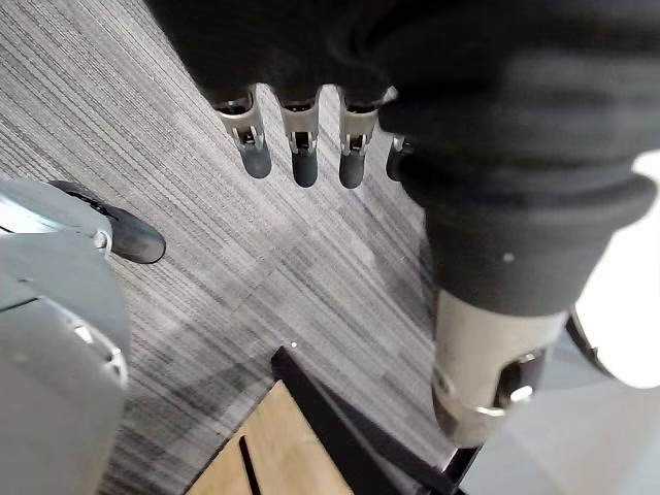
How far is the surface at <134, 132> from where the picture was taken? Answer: 55.5 cm
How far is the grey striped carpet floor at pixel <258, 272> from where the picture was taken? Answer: 68.2 cm
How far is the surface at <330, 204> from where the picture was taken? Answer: 72.3 cm
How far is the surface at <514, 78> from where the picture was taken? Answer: 4.4 cm
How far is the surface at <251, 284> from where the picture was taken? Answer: 68.0 cm
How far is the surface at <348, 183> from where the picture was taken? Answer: 20.1 cm
